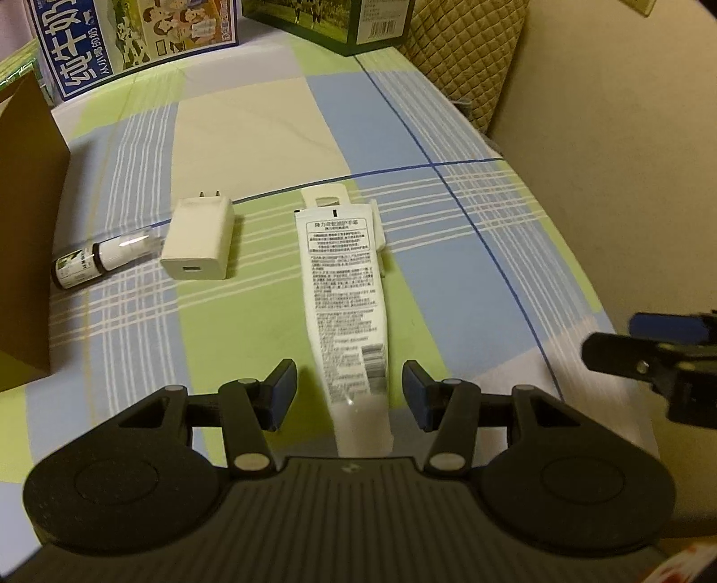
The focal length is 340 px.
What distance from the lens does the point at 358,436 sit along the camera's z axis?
0.494ft

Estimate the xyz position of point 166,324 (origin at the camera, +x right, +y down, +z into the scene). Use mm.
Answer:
(-118, 25, 190)

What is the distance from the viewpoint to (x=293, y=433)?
17.0cm

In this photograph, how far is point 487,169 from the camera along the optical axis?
29.1cm

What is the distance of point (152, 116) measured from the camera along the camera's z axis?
0.927 ft

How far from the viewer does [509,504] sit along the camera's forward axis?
4.4 centimetres

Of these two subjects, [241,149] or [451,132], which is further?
[451,132]

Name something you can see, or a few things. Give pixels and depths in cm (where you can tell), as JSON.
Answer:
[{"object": "white tube", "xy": [345, 287], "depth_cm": 18.0}, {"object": "small dark bottle", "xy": [103, 260], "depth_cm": 18.7}, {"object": "brown cardboard box", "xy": [27, 224]}, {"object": "white charger plug", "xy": [197, 245], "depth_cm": 19.1}]

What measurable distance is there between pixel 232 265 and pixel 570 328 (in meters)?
0.255

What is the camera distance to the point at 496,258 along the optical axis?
0.790 ft

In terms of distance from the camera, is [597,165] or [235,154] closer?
[235,154]

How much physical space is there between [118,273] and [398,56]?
42.9cm

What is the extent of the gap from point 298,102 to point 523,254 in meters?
0.261

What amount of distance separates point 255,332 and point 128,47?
0.434m

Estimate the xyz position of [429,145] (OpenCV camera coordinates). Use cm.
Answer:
(7.5, -13.2, 29.4)

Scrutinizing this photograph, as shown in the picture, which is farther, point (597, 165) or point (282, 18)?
point (597, 165)

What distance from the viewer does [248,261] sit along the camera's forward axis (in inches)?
8.55

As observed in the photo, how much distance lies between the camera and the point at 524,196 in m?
0.280
